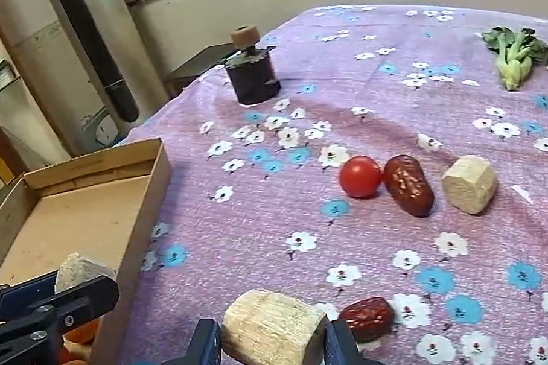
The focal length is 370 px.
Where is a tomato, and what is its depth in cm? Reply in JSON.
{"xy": [358, 176], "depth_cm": 26.1}
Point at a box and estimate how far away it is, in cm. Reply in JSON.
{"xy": [97, 203], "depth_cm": 36.6}
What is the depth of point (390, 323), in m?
0.19
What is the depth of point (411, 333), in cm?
18.9
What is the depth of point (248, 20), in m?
1.51
